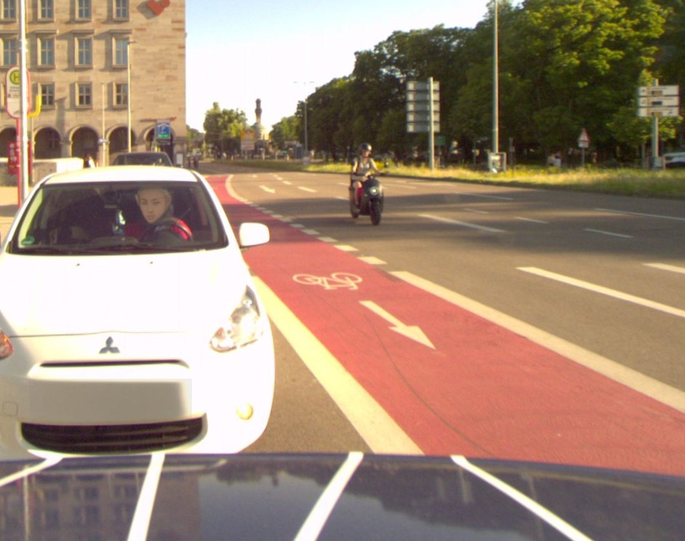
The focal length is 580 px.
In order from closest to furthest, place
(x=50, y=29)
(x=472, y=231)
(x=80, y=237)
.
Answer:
1. (x=80, y=237)
2. (x=472, y=231)
3. (x=50, y=29)

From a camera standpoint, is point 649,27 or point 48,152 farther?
point 649,27

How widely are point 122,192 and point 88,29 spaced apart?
53.2 metres

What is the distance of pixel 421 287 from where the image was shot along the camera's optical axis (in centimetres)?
777

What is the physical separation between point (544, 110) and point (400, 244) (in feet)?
170

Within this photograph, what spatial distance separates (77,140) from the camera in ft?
173

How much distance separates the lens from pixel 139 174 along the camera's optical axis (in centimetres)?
1539

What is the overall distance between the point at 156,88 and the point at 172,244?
171ft

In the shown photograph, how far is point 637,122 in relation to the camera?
42.2 metres

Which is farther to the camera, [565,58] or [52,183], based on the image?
[565,58]

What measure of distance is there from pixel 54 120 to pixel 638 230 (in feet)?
162

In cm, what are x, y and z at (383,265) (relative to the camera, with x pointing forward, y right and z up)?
(905, 45, 11)

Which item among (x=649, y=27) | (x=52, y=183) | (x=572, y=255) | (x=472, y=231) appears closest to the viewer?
(x=572, y=255)

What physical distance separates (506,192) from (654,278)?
13.6 m

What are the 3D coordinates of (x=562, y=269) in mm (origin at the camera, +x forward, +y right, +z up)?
(9233, 2698, 118)

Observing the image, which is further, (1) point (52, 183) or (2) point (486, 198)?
(1) point (52, 183)

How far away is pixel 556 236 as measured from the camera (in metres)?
12.2

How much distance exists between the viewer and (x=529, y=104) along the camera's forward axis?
192ft

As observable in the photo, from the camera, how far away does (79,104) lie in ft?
161

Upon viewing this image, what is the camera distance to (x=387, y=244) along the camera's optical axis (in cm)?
1098

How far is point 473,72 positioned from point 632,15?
1370cm

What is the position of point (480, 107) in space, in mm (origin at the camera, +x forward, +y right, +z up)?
(58270, 11762, 15174)

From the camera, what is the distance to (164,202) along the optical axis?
12.9ft
